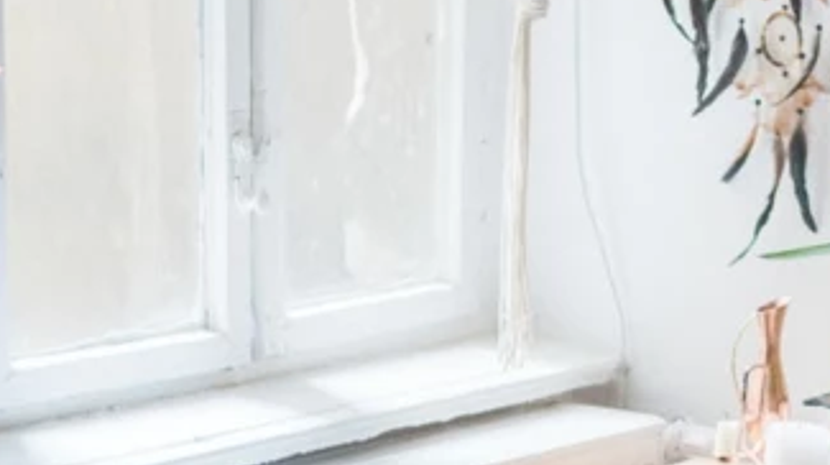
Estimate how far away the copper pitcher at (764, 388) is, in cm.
349.4
